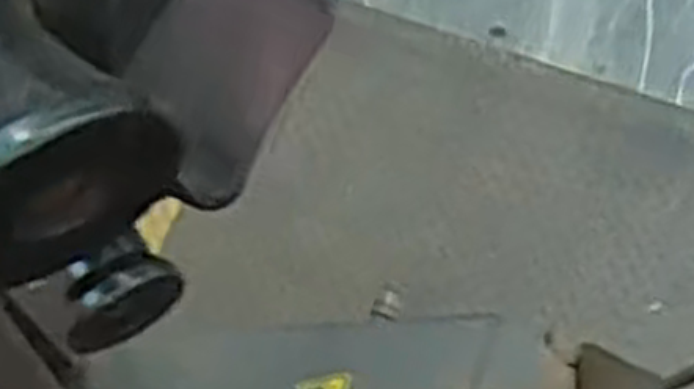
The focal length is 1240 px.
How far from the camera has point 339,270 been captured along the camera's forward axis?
5.083 ft

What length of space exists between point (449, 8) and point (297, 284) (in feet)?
1.923

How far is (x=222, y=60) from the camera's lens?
0.491 metres

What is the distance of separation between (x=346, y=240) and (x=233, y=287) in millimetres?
156

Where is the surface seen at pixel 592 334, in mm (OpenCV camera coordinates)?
(314, 180, 1583)

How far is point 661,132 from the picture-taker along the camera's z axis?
66.33 inches

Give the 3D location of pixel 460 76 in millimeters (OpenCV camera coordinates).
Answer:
(152, -158, 1682)

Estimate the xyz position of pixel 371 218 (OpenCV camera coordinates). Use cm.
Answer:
(3.0, 3.1, 156.2)

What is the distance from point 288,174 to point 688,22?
30.14 inches

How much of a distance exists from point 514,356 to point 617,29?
2.899 feet

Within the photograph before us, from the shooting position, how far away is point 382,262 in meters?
1.562

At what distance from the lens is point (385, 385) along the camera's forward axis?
1177 mm

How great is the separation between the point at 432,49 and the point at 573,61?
28.7cm

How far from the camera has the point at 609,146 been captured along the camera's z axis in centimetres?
164.4

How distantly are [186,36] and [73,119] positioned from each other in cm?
17.9

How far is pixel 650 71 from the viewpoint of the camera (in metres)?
1.964

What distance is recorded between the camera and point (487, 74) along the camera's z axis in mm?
1709

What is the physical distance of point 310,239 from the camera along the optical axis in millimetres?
1544
